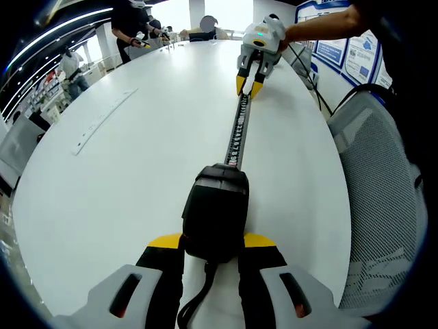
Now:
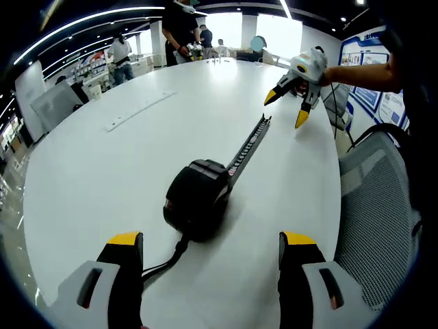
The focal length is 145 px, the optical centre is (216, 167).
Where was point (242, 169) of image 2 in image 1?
[242, 157]
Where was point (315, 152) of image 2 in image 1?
[303, 120]
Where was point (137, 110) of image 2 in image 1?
[101, 119]
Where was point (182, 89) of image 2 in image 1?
[143, 83]
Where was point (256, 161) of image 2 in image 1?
[251, 144]
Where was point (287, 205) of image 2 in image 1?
[296, 183]
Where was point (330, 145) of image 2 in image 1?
[314, 110]
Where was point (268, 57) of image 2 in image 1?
[222, 33]
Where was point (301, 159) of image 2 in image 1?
[293, 131]
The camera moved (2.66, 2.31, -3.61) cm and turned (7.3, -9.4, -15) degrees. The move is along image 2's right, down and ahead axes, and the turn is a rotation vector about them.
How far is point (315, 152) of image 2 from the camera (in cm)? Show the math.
In image 1: (303, 120)
Lens distortion: too large to triangulate
Depth: about 29.1 cm
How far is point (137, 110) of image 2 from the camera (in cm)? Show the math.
In image 1: (101, 119)
Lens distortion: too large to triangulate
Depth: about 40.3 cm
